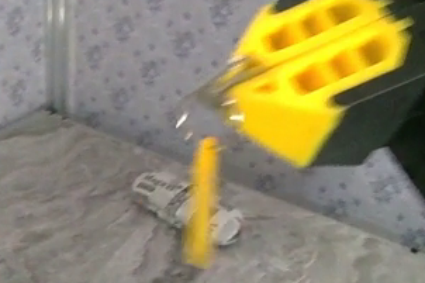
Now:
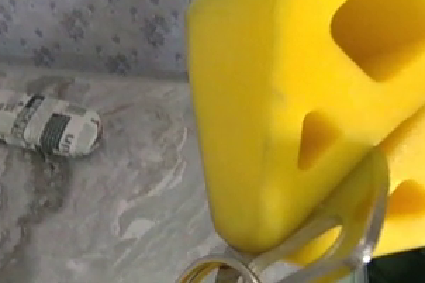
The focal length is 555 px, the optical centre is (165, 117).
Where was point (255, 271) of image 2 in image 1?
moved
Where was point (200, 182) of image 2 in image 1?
out of view
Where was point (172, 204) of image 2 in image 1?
out of view
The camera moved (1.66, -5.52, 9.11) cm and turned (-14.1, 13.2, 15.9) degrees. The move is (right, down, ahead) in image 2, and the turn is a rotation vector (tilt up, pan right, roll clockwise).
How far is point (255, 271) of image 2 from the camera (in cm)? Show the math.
Same point in image 1: it moved, so can't triangulate
Depth by eye ≈ 6.5 cm
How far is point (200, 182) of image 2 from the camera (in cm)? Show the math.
Same point in image 1: out of view, so can't triangulate
Depth by eye ≈ 58.2 cm
